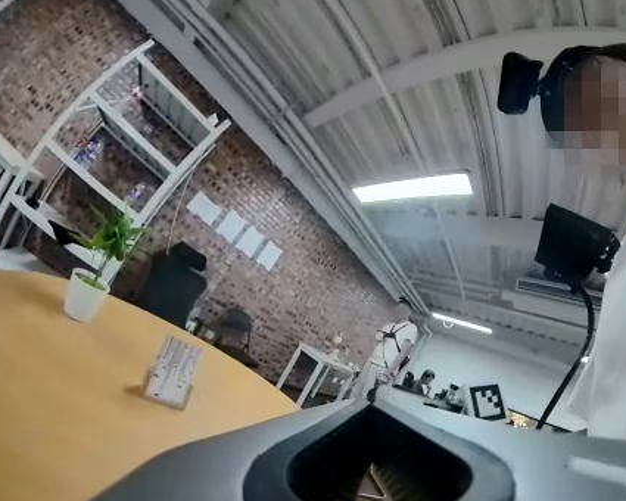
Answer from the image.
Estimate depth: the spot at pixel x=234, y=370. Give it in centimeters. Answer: ~79.2 cm
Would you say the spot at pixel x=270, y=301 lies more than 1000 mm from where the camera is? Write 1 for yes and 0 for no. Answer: 1
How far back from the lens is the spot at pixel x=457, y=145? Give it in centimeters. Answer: ~171.0 cm
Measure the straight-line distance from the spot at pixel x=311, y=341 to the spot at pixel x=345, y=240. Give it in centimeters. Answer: ~161.8 cm
